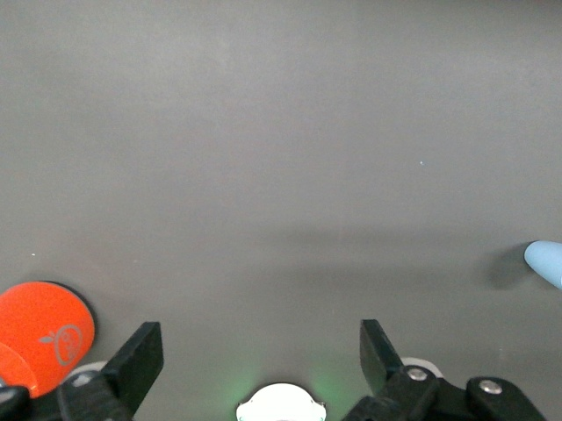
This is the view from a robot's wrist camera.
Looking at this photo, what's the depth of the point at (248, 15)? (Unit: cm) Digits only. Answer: 53.6
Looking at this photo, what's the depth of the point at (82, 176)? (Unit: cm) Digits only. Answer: 58.7
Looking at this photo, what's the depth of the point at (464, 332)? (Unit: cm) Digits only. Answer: 68.3
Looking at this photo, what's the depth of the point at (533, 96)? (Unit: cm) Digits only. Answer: 57.9
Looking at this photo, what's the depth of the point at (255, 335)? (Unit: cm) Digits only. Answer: 67.0
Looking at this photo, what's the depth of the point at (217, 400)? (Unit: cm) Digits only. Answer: 70.3
